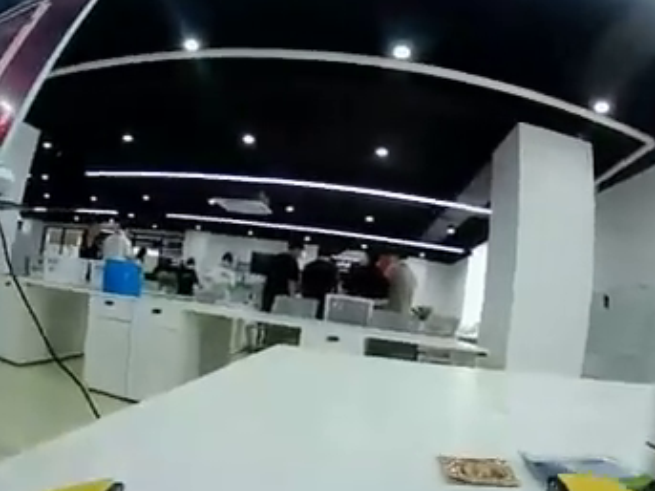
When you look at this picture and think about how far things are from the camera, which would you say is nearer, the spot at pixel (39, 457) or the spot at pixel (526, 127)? the spot at pixel (39, 457)
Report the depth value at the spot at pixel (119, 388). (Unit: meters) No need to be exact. around 2.5 meters
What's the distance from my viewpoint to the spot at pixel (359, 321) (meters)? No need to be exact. around 3.6 meters
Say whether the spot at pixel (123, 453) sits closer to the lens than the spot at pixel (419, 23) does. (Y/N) Y
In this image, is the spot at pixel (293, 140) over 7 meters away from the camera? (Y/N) N
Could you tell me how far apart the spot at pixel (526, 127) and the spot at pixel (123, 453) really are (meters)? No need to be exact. around 3.3 meters
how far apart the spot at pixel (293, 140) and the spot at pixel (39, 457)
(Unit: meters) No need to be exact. around 4.4 meters
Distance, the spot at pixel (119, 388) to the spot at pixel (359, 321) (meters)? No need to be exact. around 2.2 meters
